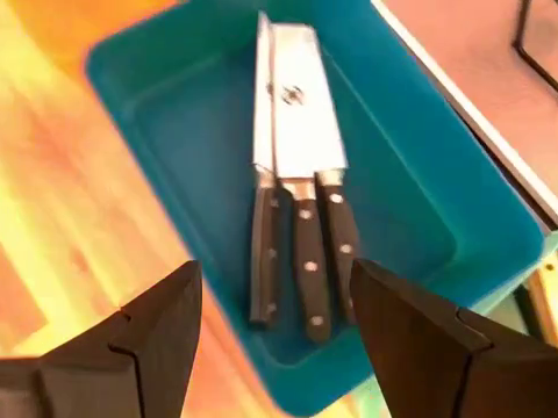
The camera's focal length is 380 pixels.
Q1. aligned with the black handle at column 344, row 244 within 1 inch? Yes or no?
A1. No

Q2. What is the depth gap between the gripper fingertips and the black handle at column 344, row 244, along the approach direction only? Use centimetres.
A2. That'd be 13.6 centimetres.

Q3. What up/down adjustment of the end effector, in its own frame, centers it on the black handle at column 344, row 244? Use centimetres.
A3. You'd move 5.8 centimetres down.

